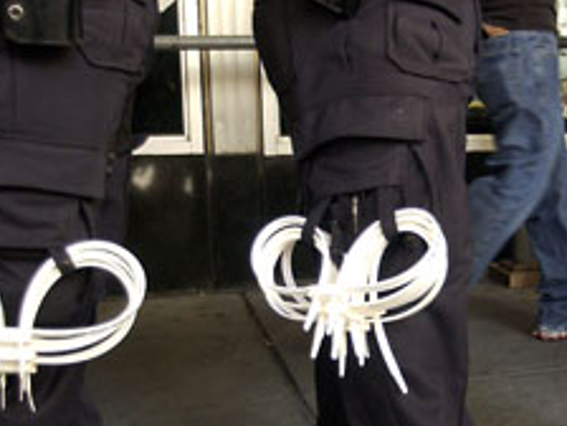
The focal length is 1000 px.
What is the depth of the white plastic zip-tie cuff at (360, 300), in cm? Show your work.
Edge pixels: (249, 263), (449, 263)
Physical span ≈ 32.1 cm
Apparent span = 449 − 249 = 200 px
Distance from the camera = focal length × physical span / apparent span = 1000 × 32.1 / 200 = 160.5 cm
